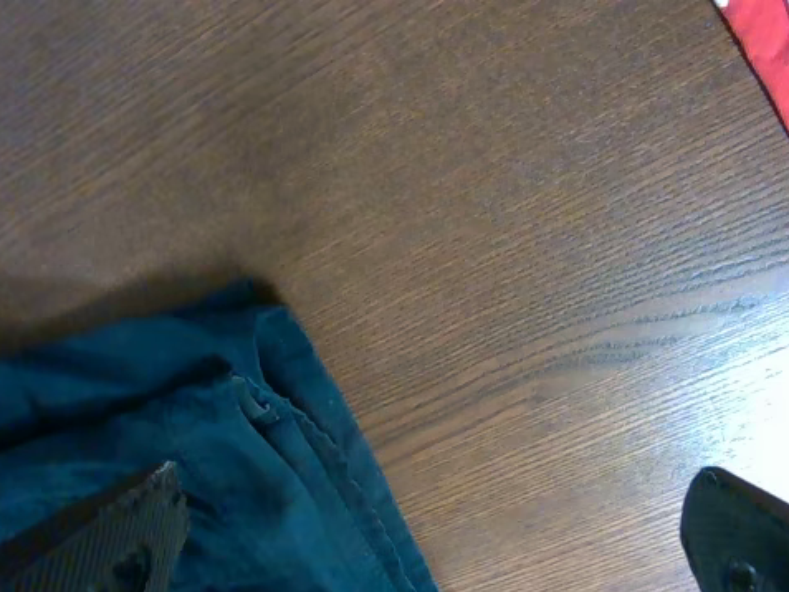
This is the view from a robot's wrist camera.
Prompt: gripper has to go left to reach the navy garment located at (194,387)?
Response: yes

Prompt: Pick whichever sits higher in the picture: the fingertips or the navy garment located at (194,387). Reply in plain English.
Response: In the picture, the navy garment located at (194,387) appears higher than the fingertips.

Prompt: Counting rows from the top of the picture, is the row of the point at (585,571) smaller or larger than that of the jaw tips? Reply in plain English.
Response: The row number is larger for the point at (585,571).

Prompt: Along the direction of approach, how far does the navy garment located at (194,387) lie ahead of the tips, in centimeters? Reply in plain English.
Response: Depth-wise, along the approach, the navy garment located at (194,387) lies in front of the fingers by 13.9 centimeters.

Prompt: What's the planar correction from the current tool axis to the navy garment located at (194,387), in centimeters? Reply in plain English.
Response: To line the gripper up with the navy garment located at (194,387) in its own frame, it should move 11.4 centimeters left and 7.3 centimeters down.

